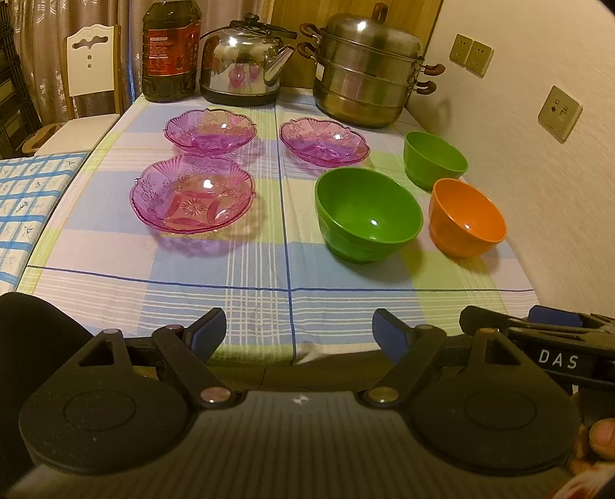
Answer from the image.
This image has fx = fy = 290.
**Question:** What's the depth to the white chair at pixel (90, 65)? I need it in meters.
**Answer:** 1.001 m

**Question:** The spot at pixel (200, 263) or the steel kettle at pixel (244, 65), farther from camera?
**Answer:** the steel kettle at pixel (244, 65)

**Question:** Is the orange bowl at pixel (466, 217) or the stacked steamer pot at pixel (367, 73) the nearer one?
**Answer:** the orange bowl

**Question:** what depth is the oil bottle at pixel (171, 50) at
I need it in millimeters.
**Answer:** 537 mm

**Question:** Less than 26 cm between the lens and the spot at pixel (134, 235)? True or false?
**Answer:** false

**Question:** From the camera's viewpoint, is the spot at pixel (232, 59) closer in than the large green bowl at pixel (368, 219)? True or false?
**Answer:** false

